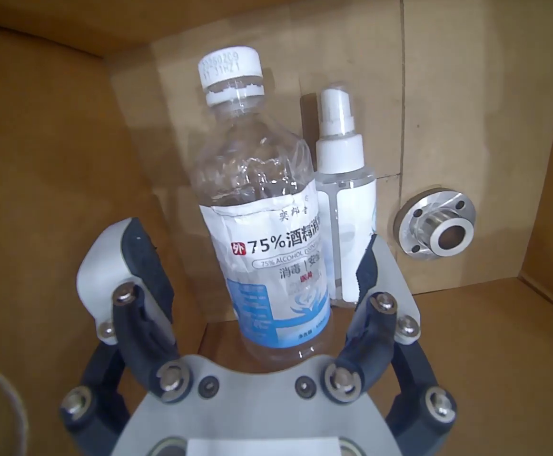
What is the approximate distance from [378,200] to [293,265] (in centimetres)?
9.1

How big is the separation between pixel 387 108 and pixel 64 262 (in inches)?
7.48

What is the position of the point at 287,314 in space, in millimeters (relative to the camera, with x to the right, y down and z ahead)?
(6, 48, 126)

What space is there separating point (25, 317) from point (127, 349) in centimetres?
4.7

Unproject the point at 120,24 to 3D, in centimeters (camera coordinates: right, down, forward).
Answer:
(-7.2, -9.5, 9.3)

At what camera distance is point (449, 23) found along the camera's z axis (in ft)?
0.40

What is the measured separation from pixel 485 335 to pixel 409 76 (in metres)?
0.18

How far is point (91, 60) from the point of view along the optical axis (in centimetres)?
11.4

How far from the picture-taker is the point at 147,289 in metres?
0.08

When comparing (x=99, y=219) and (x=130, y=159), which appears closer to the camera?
(x=99, y=219)

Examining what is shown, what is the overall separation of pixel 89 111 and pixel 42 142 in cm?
3.9

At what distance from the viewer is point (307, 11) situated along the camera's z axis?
119 mm

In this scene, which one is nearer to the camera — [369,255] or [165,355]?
[165,355]

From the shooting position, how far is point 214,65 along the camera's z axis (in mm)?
95

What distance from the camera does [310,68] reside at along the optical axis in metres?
0.13

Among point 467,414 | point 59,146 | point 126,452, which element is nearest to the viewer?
point 126,452

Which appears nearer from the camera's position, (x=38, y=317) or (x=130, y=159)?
(x=38, y=317)

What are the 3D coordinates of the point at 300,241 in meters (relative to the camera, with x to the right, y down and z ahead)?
(0.012, 0.007, 0.117)

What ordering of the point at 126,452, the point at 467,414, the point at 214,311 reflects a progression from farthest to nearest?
1. the point at 214,311
2. the point at 467,414
3. the point at 126,452

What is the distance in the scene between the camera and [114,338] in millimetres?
72

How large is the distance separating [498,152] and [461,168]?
0.087ft

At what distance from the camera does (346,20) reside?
4.78 inches

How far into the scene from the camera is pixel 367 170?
13.4cm
